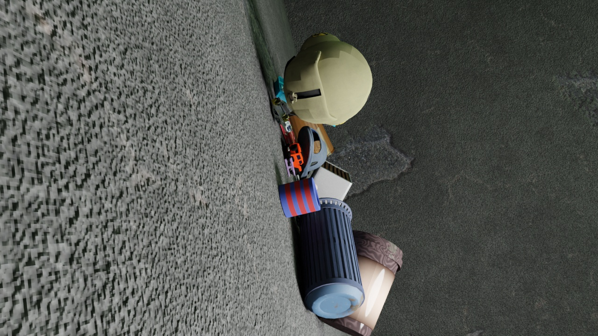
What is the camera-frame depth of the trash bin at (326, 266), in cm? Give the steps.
Opposite edges: (321, 198), (336, 318)
Physical size across the view ≈ 27.7 cm
Size in pixels = √((336 - 321)² + (318 - 198)²) = 121 px
Focal length ≈ 430 px
Distance from the camera = focal length × physical size / size in pixels = 430 × 27.7 / 121 = 98.4 cm
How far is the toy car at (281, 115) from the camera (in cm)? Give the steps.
Opposite edges: (274, 98), (290, 132)
Physical size across the view ≈ 9.8 cm
Size in pixels = √((290 - 274)² + (132 - 98)²) = 38 px
Distance from the camera = focal length × physical size / size in pixels = 430 × 9.8 / 38 = 110.9 cm
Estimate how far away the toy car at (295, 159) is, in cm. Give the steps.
Opposite edges: (290, 143), (297, 176)
Physical size across the view ≈ 9.1 cm
Size in pixels = √((297 - 290)² + (176 - 143)²) = 34 px
Distance from the camera = focal length × physical size / size in pixels = 430 × 9.1 / 34 = 115.1 cm
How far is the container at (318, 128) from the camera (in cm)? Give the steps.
Opposite edges: (289, 120), (332, 145)
Physical size across the view ≈ 17.2 cm
Size in pixels = √((332 - 289)² + (145 - 120)²) = 50 px
Distance from the camera = focal length × physical size / size in pixels = 430 × 17.2 / 50 = 147.9 cm
